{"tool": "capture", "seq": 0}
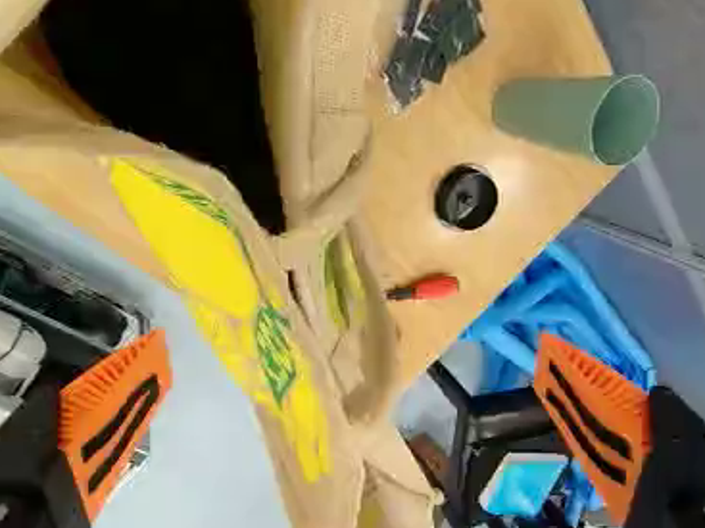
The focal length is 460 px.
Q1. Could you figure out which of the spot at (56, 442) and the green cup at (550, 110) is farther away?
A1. Of the spot at (56, 442) and the green cup at (550, 110), the more distant from the viewpoint is the green cup at (550, 110).

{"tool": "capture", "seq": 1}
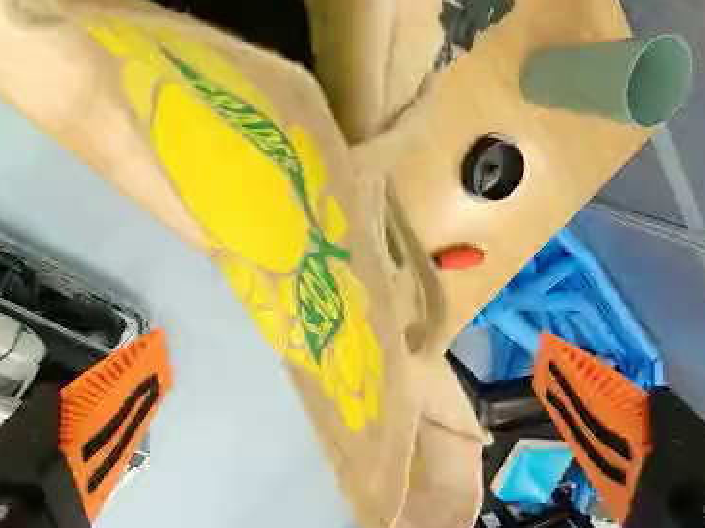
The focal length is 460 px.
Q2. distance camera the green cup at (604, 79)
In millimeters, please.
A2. From the lens, the green cup at (604, 79) is about 439 mm away.

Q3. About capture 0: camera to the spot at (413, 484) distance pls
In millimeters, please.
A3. The depth of the spot at (413, 484) is 334 mm.

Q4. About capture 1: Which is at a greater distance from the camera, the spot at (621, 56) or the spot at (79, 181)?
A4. Checking the spot at (621, 56) against the spot at (79, 181), the farther from the camera turns out to be the spot at (79, 181).

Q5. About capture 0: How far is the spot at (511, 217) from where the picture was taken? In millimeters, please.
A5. The range from the camera to the spot at (511, 217) is 647 mm.

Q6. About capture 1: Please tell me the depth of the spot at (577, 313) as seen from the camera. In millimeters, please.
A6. The estimated depth of the spot at (577, 313) from the camera is 1539 mm.

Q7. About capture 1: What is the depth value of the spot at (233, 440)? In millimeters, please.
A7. The distance between the lens and the spot at (233, 440) is 1501 mm.

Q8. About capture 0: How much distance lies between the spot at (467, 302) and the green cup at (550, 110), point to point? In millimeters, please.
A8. distance from the spot at (467, 302) to the green cup at (550, 110) is roughly 302 mm

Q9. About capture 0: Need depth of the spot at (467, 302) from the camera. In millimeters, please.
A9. The spot at (467, 302) appears at a camera distance of 682 mm.

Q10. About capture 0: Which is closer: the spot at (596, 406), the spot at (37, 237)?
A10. Looking at the spot at (596, 406) and the spot at (37, 237), the camera sits closer to the spot at (596, 406).

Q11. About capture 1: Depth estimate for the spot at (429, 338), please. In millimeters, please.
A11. From where the picture was taken, the spot at (429, 338) is about 301 mm away.

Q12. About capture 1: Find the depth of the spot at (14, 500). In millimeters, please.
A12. The spot at (14, 500) is at a depth of 107 mm.

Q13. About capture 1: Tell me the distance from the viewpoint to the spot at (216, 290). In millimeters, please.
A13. The z-distance from the camera to the spot at (216, 290) is 1254 mm.

